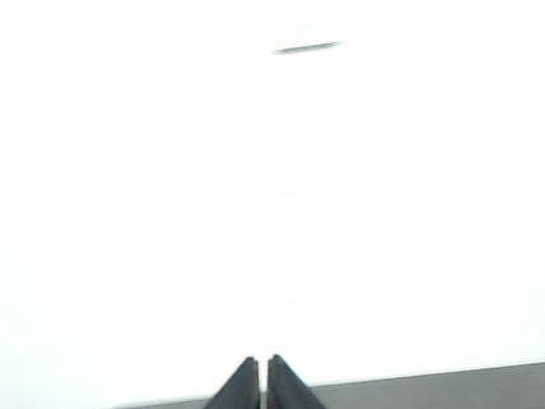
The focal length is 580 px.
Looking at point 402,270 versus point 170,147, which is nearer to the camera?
point 170,147

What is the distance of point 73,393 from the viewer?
0.793 meters

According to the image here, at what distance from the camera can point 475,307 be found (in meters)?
0.810

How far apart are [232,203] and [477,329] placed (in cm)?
39.1

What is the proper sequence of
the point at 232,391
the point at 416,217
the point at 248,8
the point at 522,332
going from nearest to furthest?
the point at 232,391 → the point at 248,8 → the point at 416,217 → the point at 522,332

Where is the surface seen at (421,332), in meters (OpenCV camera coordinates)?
(0.210, 0.181, 0.815)

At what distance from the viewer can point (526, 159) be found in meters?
0.764

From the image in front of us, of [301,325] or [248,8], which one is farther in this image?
[301,325]

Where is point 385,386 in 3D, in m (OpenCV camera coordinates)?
(0.159, 0.257, 0.810)

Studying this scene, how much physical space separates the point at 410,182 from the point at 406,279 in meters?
0.135

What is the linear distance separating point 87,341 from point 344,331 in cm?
35.2

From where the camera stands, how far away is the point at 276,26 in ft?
2.323

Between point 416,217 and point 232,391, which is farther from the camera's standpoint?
point 416,217

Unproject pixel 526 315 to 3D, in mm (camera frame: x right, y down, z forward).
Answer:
(357, 156, 820)

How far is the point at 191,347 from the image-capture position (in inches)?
31.20

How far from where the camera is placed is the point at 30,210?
28.86 inches

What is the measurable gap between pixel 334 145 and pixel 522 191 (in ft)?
0.849

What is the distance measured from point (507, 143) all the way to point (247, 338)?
0.428m

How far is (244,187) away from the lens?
0.747 m

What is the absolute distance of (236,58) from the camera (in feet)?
2.342

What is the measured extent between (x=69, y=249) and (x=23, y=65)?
0.231 m

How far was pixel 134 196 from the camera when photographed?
2.430 feet

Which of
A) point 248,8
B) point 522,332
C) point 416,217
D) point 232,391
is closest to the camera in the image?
point 232,391
